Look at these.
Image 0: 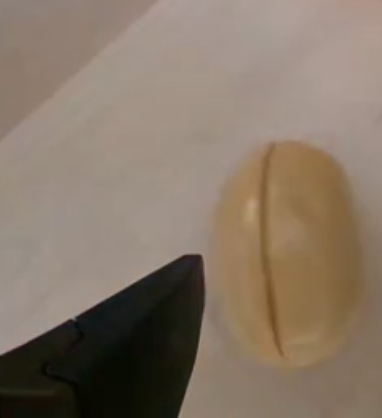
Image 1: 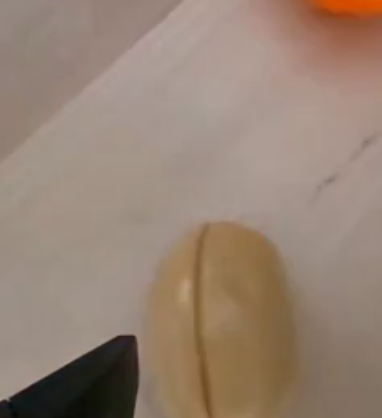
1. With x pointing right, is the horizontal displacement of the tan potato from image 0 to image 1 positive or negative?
Negative
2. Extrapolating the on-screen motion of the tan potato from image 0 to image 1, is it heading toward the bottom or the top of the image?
The bottom
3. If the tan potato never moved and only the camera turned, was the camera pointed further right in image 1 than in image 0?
Yes
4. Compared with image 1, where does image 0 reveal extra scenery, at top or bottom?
Bottom
